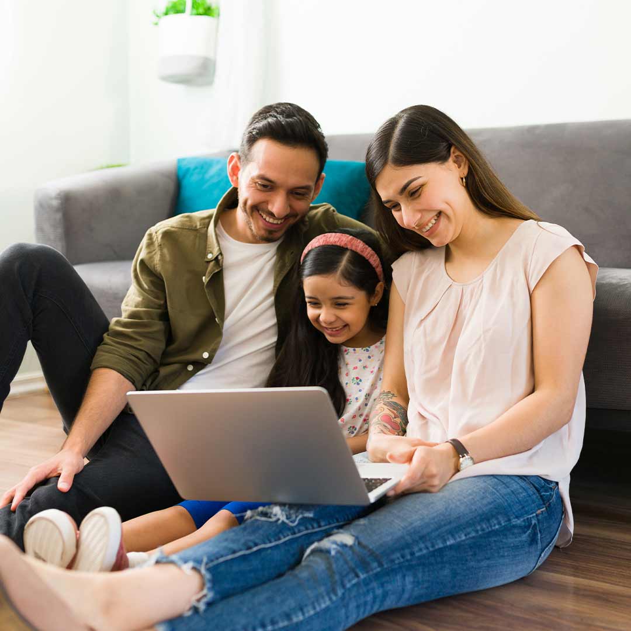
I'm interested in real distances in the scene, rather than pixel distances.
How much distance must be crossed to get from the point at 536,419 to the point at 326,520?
34cm

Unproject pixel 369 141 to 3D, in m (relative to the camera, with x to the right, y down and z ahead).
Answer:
(0.16, -0.52, 2.32)

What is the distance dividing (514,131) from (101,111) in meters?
1.74

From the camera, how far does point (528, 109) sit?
7.47 feet

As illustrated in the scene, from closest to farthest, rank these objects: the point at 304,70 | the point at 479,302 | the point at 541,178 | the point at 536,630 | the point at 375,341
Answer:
the point at 536,630 < the point at 479,302 < the point at 375,341 < the point at 541,178 < the point at 304,70

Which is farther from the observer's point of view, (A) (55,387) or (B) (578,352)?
(A) (55,387)

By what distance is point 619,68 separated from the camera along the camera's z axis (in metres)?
2.11

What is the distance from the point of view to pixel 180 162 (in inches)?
99.3

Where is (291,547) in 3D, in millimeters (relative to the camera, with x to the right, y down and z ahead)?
(-32, 303, 1011)

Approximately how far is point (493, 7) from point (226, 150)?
3.19 ft

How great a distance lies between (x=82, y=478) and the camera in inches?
50.8

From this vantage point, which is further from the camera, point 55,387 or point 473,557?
point 55,387

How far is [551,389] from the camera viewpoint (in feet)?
3.80

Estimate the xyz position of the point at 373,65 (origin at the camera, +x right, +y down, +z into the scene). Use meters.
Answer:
(0.20, -0.84, 2.59)

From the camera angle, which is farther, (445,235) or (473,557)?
(445,235)

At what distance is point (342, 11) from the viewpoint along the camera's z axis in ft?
8.66

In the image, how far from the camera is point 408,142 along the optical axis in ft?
4.10

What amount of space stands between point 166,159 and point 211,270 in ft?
4.66

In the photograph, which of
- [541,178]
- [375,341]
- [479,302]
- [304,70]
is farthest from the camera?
[304,70]

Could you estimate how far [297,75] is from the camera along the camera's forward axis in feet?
9.14

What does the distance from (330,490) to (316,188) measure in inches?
30.1

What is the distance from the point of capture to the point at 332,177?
2119 mm

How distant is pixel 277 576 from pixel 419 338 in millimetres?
504
